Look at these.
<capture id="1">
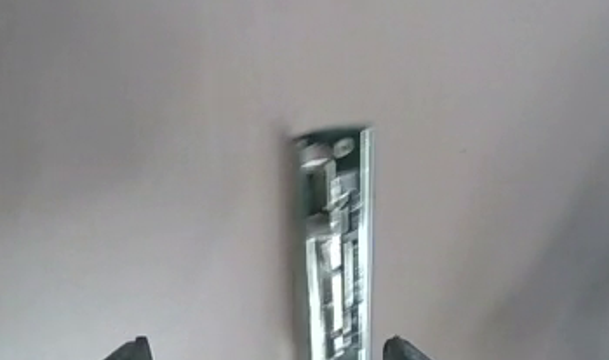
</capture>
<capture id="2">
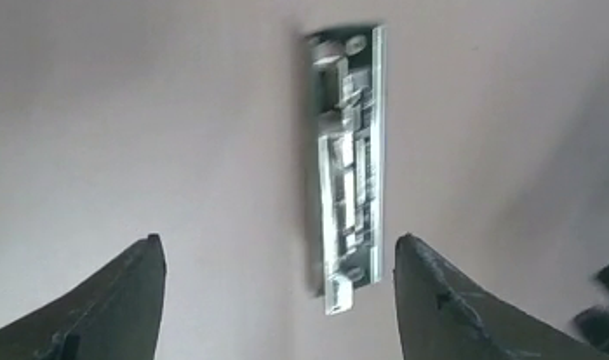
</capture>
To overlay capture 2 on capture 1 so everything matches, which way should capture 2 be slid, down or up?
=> down
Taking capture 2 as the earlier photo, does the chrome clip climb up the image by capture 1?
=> no
